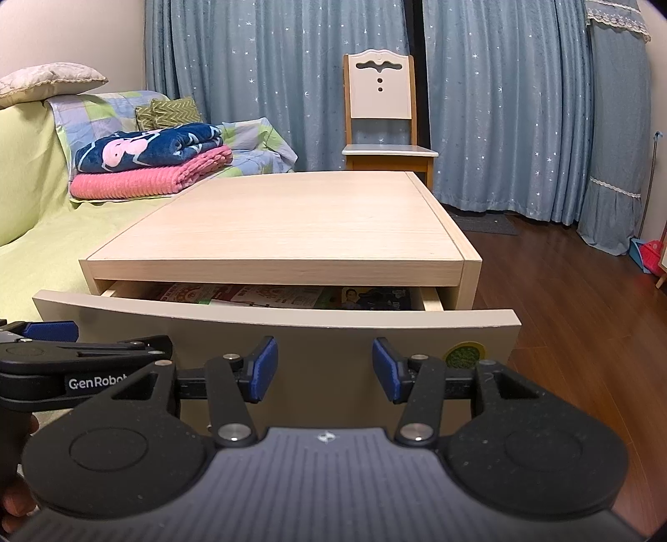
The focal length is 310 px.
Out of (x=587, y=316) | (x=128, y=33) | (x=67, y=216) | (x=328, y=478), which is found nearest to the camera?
(x=328, y=478)

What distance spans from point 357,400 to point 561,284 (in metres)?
1.342

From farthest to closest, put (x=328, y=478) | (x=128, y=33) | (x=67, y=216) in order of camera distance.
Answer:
1. (x=128, y=33)
2. (x=67, y=216)
3. (x=328, y=478)

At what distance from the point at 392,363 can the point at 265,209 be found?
30.1 centimetres

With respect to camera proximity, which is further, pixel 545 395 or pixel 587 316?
pixel 587 316

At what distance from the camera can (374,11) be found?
4.304 feet

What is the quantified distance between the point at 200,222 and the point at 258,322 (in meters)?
0.237

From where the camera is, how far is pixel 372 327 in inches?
5.86

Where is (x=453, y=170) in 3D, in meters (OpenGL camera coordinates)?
(0.767, 0.565, -1.684)

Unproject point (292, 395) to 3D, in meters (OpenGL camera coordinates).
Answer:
(-0.018, -0.075, -0.168)

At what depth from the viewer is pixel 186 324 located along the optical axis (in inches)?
6.33

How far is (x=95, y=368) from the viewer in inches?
3.71

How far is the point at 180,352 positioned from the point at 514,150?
202.1 centimetres

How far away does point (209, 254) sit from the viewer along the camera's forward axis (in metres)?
0.266

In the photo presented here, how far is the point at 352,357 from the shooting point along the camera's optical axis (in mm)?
154

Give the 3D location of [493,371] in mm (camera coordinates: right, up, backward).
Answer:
(50, -32, -79)

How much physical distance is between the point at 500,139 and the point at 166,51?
7.056ft

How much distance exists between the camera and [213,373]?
0.086m

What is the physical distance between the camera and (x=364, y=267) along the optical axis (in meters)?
0.244

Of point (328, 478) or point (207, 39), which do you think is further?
point (207, 39)

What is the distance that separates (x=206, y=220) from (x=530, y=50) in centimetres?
204.2

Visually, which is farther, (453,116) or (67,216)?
(453,116)

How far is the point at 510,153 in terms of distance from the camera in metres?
1.584
